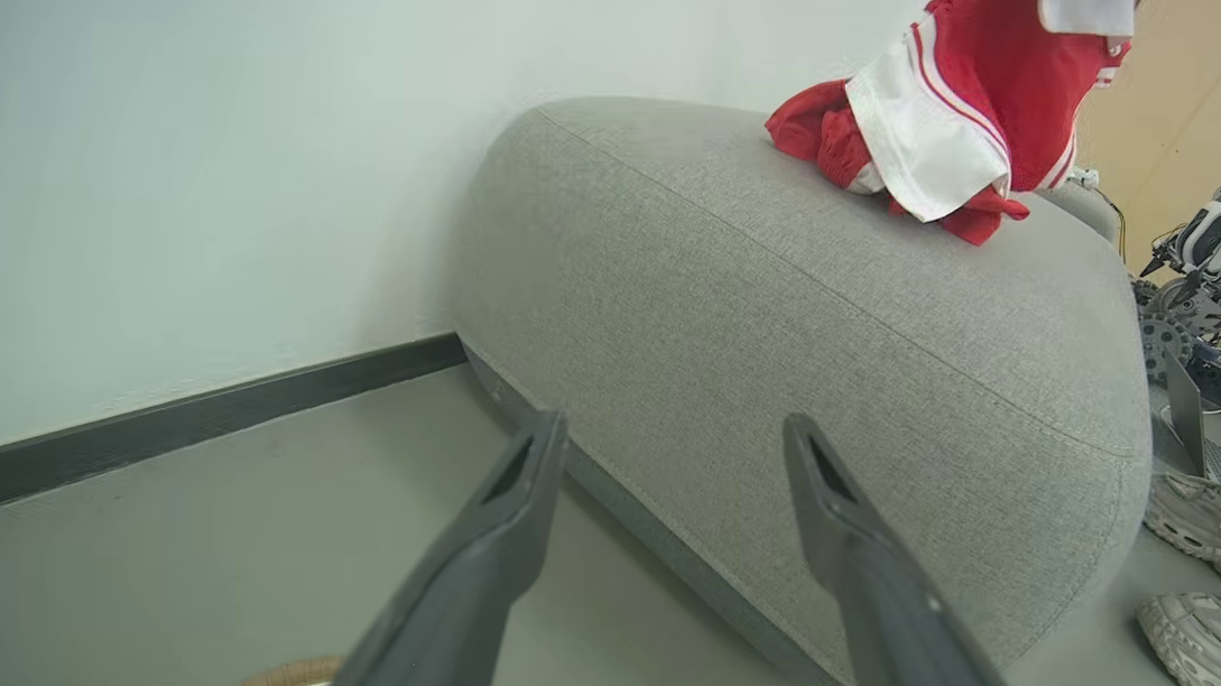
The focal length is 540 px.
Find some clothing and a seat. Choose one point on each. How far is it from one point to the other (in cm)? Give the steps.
Clothing: pixel (956, 95), depth: about 34.1 cm
Seat: pixel (845, 321), depth: about 32.1 cm
Offset in the image plane: about 17.0 cm
Depth offset = 34.1 - 32.1 = 2.0 cm
Total distance = sqrt(offset in the image plane^2 + depth offset^2) = sqrt(17.0^2 + 2.0^2) = 17.1 cm
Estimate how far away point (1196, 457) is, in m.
1.066
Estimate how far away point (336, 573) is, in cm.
41.0
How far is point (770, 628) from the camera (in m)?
0.397
